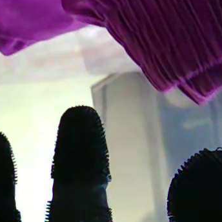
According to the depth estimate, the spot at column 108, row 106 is seven hundred forty-six millimetres from the camera.
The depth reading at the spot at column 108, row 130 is seven hundred forty millimetres.
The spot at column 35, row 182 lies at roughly six hundred twenty-two millimetres from the camera.
